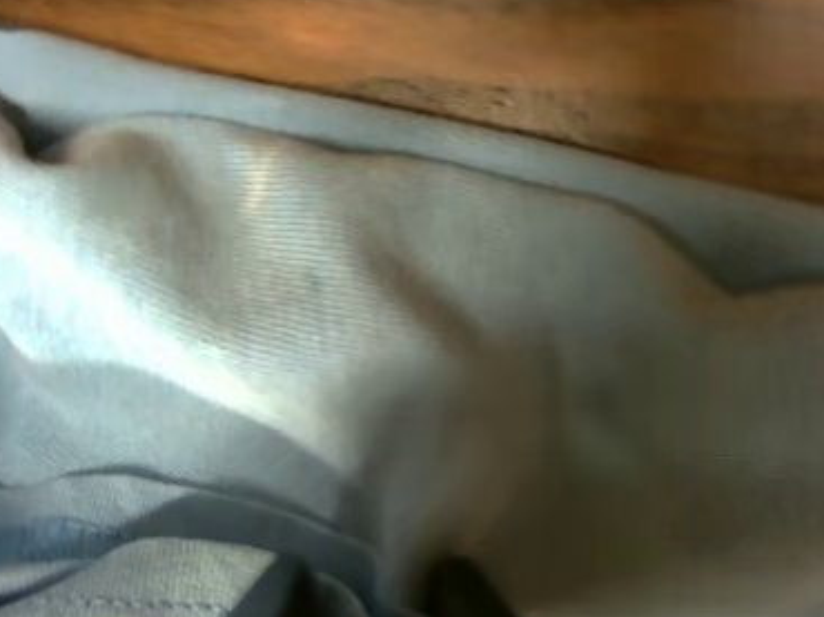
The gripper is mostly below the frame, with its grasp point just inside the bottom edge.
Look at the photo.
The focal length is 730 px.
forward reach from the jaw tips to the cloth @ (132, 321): 2.2 centimeters
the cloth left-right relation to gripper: Left
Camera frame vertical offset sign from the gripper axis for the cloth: Up
